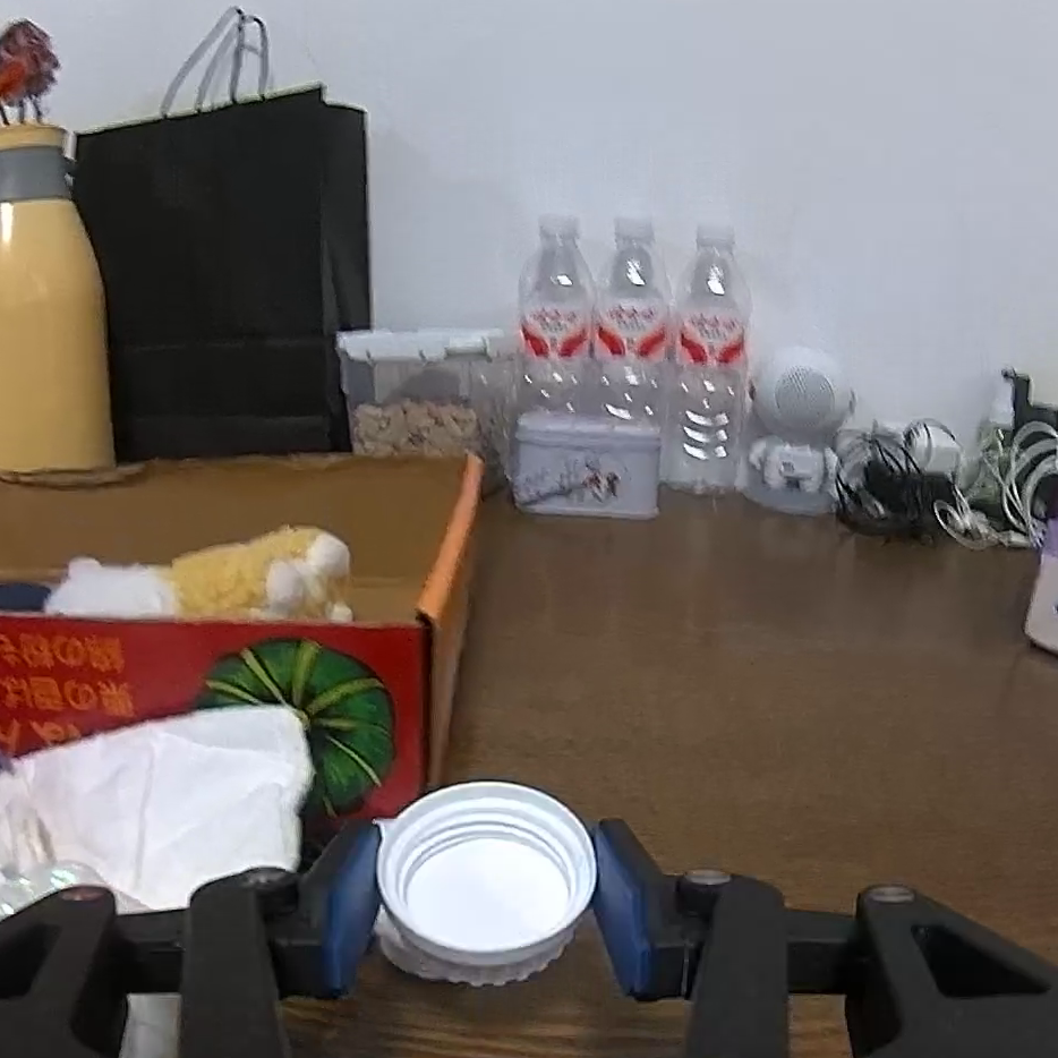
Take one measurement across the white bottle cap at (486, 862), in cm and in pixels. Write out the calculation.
Real size ≈ 3.2 cm
Endpoints: (486, 782), (486, 984)
Size in the image = 984 − 782 = 202 px
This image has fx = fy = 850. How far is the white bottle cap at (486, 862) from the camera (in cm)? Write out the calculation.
Depth = focal length × real size ÷ size in the image = 850 × 3.2 ÷ 202 = 13.5 cm
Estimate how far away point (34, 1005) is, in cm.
6.4
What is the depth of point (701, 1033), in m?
0.065
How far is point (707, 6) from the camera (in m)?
0.543
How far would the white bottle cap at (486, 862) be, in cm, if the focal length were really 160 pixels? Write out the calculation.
Depth = focal length × real size ÷ size in the image = 160 × 3.2 ÷ 202 = 2.5 cm
